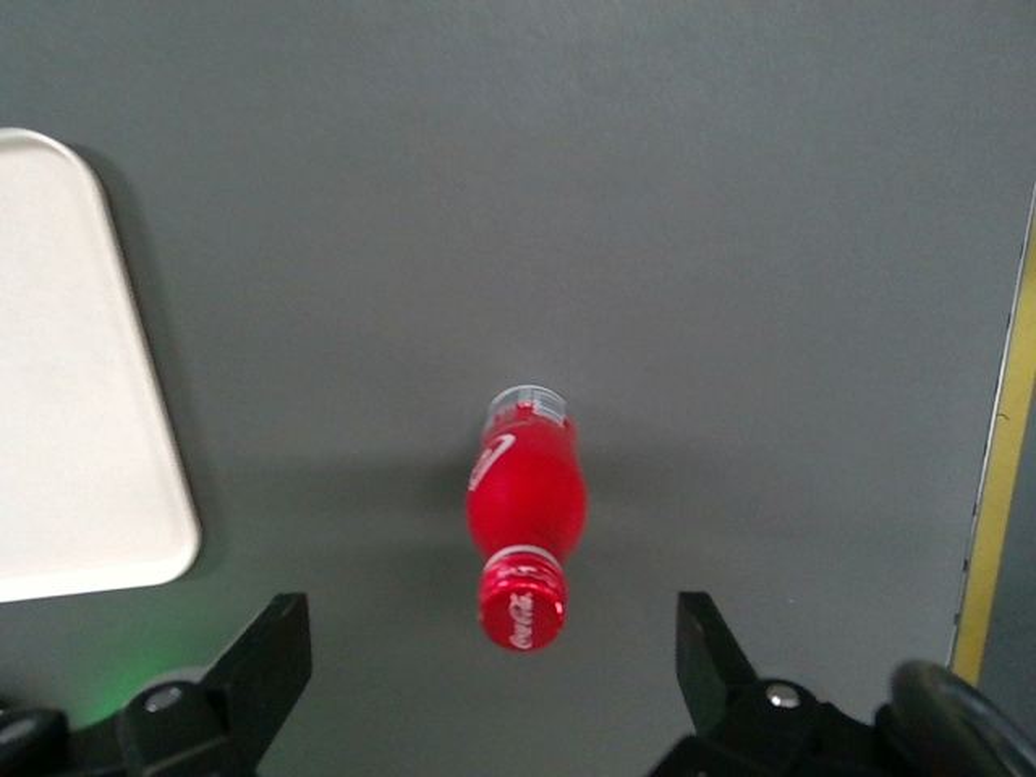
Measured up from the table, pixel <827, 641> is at 0.0 centimetres.
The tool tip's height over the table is 21.4 centimetres.
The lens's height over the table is 35.0 centimetres.
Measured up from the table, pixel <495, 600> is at 18.3 centimetres.
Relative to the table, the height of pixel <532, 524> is 14.4 centimetres.
